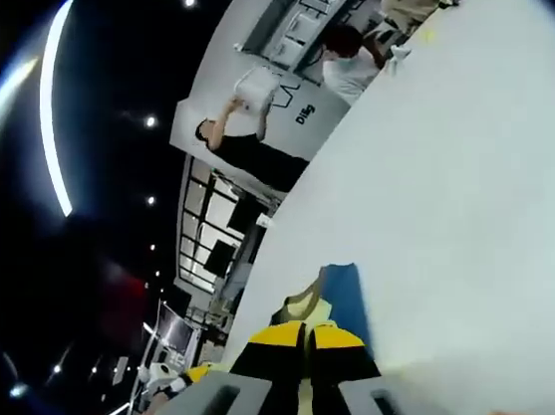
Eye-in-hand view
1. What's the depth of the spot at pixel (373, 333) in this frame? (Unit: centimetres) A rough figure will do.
10 centimetres
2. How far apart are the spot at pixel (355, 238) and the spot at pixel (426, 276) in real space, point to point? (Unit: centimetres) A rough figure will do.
7 centimetres
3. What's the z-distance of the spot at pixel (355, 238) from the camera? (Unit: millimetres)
159 millimetres
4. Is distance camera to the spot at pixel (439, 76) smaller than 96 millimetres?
No
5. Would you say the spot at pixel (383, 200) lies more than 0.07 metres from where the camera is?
Yes
